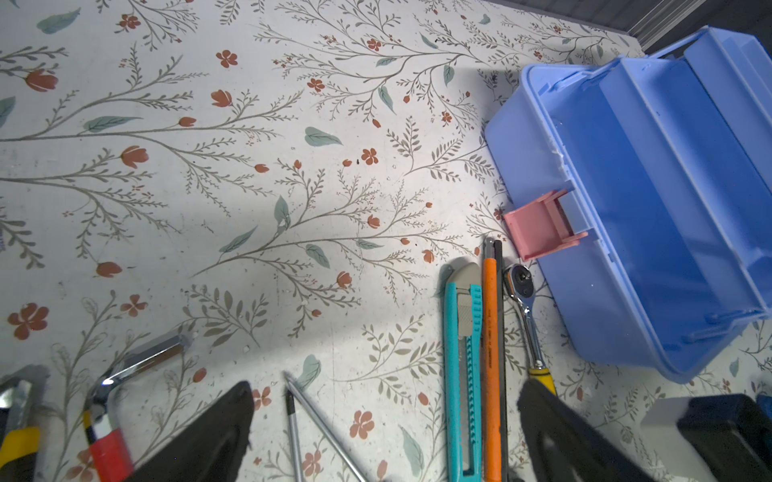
lateral offset of the yellow-handled ratchet @ [522, 292] from the gripper fingers? Roughly is fine. Answer in a sentence.

The arm's lateral step to align the jaws with the yellow-handled ratchet @ [522, 292] is 12 centimeters right.

Should you shift left or right to be lined up with the tool kit box @ [647, 209]? Answer in a sentence.

To reach the tool kit box @ [647, 209], the hand has to go right.

Does the teal utility knife @ [461, 376] lie left or right of the jaws? Answer in a sentence.

To center on the teal utility knife @ [461, 376], the arm must translate right.

What depth does the camera see the tool kit box @ [647, 209] at? Roughly is fine. Answer in a sentence.

Seen from the camera, the tool kit box @ [647, 209] lies at a depth of 29 centimeters.

How much reach is still needed along the approach axis to get level with the teal utility knife @ [461, 376]? Roughly is fine. Answer in a sentence.

Projected onto the approach axis, the distance from the fingertips to the teal utility knife @ [461, 376] comes to 8 centimeters.

